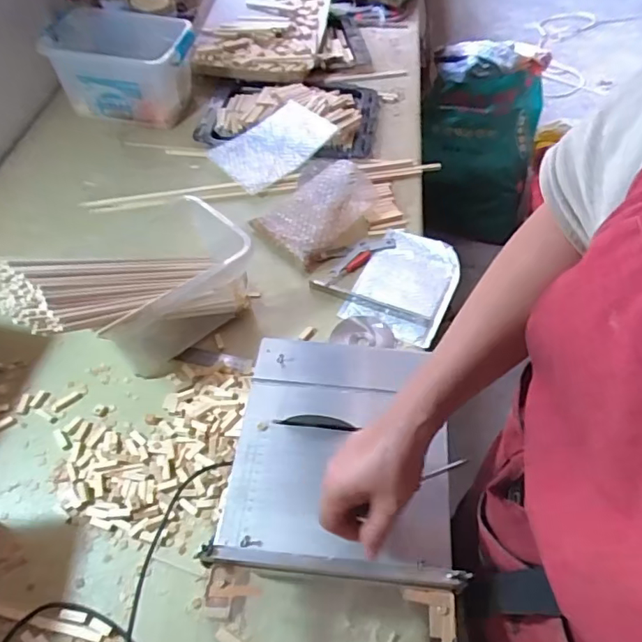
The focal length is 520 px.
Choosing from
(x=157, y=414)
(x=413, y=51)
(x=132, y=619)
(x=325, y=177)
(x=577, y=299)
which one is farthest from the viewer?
(x=413, y=51)

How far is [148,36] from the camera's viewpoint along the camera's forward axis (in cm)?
109.3

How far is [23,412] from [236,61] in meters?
0.88

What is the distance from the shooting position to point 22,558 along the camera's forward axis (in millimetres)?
593

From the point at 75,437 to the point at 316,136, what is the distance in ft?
2.27

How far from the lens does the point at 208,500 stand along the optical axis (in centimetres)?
62.9

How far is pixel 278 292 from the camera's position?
2.812 ft

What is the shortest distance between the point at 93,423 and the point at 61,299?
0.19 m

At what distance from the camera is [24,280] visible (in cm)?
59.6

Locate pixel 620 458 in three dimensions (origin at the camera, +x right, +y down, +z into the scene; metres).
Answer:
(0.145, 0.066, 0.250)

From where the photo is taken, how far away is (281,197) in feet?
3.11

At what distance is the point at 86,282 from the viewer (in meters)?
0.63

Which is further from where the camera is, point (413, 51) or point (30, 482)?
point (413, 51)

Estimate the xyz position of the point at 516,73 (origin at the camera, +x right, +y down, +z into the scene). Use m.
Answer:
(0.653, -0.825, 1.722)

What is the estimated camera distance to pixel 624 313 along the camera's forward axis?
24.8 centimetres

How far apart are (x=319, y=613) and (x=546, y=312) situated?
0.43 metres

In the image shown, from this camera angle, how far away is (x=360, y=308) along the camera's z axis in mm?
815

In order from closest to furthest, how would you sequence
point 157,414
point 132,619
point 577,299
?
point 577,299
point 132,619
point 157,414

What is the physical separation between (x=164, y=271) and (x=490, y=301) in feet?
1.60

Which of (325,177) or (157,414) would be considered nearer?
(157,414)

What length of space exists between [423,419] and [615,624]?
20.5 centimetres

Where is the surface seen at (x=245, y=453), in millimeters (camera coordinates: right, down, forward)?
(-82, 146, 574)

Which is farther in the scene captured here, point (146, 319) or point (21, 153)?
point (21, 153)
